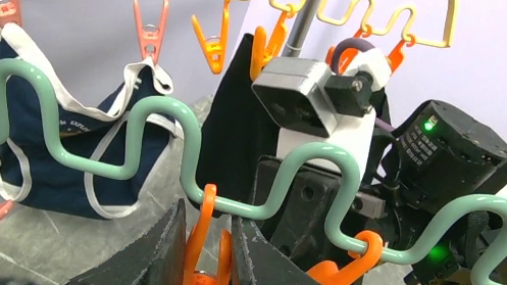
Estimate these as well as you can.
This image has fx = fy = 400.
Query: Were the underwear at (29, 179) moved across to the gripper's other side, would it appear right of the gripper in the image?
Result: yes
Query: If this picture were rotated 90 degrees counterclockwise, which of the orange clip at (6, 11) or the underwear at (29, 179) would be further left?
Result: the orange clip
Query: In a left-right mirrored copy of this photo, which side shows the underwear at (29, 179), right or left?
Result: right
